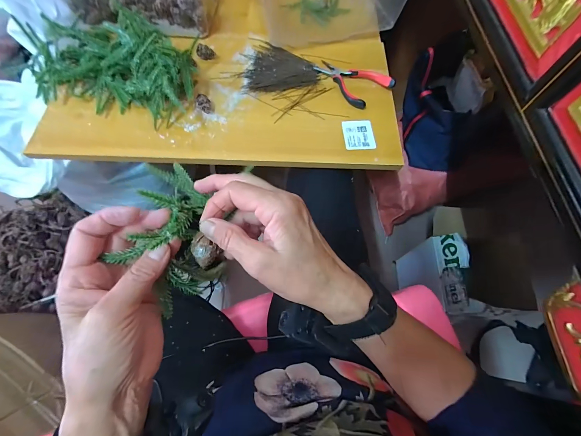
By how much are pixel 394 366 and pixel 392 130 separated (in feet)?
1.194

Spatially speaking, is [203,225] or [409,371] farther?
[409,371]

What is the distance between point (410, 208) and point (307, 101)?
0.510 meters

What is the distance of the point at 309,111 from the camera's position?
46.3 centimetres

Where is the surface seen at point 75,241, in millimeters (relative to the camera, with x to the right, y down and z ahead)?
(-153, 17, 191)

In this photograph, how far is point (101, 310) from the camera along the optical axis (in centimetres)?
17.0

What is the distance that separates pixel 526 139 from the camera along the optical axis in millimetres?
279

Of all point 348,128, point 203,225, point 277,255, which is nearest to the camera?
point 277,255

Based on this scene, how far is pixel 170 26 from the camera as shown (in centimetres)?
51.1

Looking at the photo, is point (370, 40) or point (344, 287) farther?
point (370, 40)

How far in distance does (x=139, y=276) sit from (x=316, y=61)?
490mm

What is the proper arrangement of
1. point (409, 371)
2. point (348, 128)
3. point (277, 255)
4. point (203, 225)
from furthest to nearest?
point (348, 128) > point (409, 371) > point (203, 225) > point (277, 255)

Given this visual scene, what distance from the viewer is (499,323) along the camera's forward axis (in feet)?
2.657

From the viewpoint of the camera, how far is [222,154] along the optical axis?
431mm

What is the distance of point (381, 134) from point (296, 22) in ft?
0.994

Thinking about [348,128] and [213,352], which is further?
[348,128]

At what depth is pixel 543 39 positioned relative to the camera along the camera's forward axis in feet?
0.844

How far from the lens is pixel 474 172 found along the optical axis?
763mm

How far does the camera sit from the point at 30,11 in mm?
448

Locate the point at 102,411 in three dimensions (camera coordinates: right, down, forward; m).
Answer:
(-0.121, 0.124, 0.171)

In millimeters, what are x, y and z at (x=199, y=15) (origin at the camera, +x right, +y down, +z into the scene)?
(-171, -379, 500)

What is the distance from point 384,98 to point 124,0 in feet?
1.661

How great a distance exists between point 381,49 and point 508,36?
26.9cm
